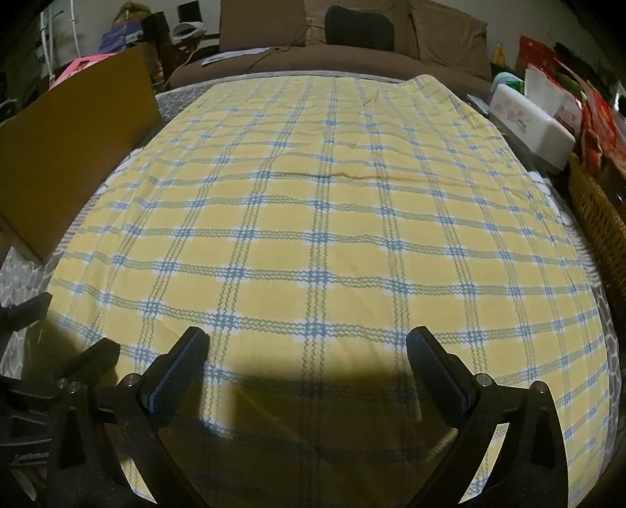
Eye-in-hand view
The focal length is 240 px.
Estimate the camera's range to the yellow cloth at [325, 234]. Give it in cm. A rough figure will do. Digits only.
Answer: 15
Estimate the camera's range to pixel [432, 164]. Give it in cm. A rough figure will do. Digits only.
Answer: 20
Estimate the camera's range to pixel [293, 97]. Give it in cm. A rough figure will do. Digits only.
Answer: 31
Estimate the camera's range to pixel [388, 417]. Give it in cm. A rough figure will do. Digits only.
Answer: 9
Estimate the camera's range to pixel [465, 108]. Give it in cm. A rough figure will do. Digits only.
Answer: 28
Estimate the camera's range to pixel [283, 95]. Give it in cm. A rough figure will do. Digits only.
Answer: 32
